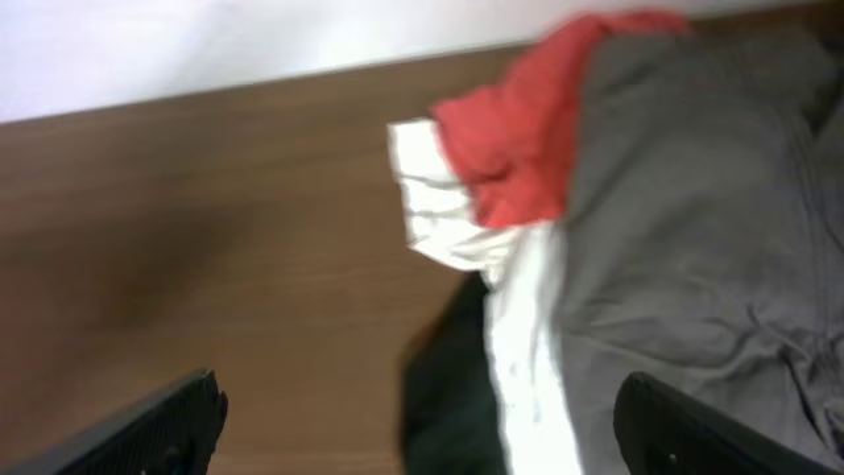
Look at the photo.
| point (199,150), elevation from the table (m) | 0.000 |
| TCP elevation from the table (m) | 0.281 |
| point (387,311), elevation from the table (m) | 0.000 |
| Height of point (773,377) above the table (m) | 0.041 |
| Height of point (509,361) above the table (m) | 0.026 |
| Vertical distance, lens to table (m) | 0.382 |
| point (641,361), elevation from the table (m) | 0.042 |
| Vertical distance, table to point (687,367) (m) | 0.043 |
